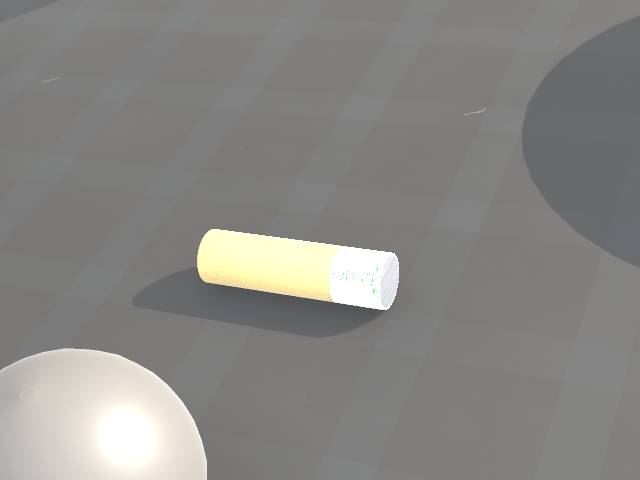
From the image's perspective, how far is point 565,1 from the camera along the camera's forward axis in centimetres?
47.1

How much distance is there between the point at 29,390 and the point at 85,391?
0.01m

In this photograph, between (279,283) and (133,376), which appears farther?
(279,283)

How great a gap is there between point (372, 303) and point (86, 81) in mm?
219

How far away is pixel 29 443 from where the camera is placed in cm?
23.9

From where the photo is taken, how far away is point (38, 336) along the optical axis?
0.36 metres

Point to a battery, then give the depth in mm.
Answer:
(299,268), 343 mm

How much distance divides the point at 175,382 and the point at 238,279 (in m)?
0.04

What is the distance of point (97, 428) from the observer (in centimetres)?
24.3

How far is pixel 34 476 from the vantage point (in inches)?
9.30

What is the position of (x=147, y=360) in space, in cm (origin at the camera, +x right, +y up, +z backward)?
(-5.5, -3.9, -34.6)

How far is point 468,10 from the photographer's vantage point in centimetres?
48.0

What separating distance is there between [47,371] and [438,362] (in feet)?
0.40

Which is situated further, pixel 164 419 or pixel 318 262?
pixel 318 262

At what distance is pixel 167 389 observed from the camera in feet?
0.88

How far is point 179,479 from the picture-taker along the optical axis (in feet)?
0.83

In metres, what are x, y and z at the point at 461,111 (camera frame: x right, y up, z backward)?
(0.055, 0.050, -0.421)

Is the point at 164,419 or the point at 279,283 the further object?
the point at 279,283
